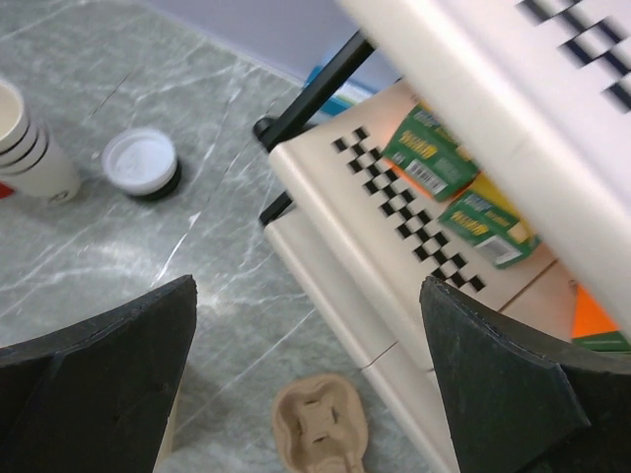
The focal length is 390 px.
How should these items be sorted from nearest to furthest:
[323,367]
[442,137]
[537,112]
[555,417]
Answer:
[555,417] → [537,112] → [442,137] → [323,367]

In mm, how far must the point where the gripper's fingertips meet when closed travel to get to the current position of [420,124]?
199

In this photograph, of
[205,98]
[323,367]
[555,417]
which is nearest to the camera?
[555,417]

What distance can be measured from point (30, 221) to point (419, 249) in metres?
0.52

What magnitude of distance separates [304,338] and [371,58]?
1.345 feet

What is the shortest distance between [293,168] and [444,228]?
0.478 feet

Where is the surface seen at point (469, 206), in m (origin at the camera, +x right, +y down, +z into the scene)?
(0.118, -0.022, 0.309)

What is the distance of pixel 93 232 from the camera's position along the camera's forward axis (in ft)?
1.75

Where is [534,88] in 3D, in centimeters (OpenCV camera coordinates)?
(7.7, -5.3, 14.0)

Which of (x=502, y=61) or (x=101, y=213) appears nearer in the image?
(x=502, y=61)

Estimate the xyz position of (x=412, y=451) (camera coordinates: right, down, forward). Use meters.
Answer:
(0.116, 0.282, 0.498)

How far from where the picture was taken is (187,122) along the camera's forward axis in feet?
1.98

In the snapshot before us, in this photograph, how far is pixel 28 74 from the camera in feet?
1.95

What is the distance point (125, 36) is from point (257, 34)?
0.23m

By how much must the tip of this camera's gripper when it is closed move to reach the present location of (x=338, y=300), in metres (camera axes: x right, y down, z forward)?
(0.026, 0.069, 0.366)

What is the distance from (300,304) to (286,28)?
41.0 cm

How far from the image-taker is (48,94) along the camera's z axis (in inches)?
23.13

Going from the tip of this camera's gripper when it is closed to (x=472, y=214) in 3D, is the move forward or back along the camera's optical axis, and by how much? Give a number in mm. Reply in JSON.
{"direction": "forward", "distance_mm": 162}

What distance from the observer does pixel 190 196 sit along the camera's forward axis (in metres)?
0.57

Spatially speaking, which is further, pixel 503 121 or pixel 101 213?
pixel 101 213

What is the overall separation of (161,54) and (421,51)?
2.033ft

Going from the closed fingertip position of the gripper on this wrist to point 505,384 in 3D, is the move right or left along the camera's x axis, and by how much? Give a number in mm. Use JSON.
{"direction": "right", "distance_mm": 43}

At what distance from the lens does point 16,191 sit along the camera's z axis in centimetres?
53.6

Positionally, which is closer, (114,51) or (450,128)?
(450,128)

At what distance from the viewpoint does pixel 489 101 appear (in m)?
0.14

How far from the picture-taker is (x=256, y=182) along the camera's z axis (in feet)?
1.92

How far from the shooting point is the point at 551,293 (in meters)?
0.34
